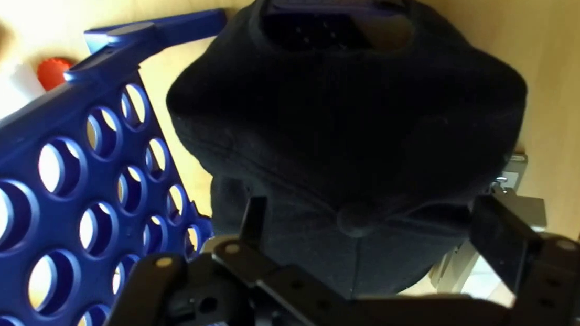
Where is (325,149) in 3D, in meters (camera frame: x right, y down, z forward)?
(0.016, -0.006, 0.170)

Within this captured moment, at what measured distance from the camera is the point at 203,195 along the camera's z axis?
32.6 cm

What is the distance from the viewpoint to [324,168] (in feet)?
0.544

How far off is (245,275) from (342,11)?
0.152 metres

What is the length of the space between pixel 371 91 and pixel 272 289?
4.71 inches

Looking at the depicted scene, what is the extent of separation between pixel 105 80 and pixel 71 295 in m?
0.101

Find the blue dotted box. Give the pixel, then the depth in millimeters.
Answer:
[92, 202], 180 millimeters

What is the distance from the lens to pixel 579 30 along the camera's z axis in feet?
0.735

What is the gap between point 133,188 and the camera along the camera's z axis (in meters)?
0.218

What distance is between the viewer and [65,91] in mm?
173

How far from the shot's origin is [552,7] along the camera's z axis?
220 mm

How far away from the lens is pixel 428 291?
350mm

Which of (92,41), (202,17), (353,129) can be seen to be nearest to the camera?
(353,129)

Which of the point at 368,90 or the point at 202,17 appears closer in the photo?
the point at 368,90

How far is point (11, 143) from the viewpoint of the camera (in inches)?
5.62

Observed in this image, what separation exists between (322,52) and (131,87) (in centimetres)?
11.9

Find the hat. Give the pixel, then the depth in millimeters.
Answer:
(349,128), 175 millimeters

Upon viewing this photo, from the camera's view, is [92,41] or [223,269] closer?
[223,269]

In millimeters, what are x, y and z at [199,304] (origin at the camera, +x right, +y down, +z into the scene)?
(-26, 41, 112)
